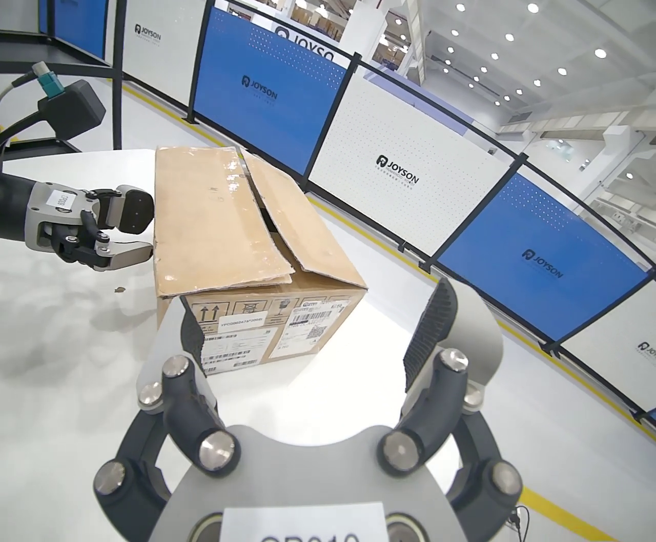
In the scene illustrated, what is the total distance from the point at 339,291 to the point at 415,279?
6.395ft

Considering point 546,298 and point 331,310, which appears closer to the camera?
point 331,310

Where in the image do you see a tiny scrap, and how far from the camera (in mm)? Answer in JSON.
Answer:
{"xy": [120, 290], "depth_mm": 365}

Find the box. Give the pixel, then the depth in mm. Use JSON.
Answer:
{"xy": [231, 226], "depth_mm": 294}

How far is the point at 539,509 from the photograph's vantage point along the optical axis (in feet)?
3.437

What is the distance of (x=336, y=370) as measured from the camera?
424 mm

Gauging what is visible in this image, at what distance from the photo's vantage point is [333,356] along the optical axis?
1.447 ft

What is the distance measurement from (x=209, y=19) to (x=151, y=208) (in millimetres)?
2857

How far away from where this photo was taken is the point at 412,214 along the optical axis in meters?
2.342

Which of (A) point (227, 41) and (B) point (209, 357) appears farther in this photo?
(A) point (227, 41)

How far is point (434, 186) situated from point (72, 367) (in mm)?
2457

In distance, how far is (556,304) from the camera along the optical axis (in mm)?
2181

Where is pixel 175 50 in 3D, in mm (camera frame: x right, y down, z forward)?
(-1371, -2130, 2201)

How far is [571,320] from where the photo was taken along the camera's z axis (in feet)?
7.145

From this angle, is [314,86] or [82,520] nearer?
[82,520]

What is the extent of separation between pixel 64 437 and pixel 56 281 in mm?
219

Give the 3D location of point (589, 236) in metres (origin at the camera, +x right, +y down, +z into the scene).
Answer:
(2.192, -0.297, 1.858)

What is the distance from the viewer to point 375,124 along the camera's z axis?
82.44 inches

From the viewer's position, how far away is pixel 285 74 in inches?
81.83
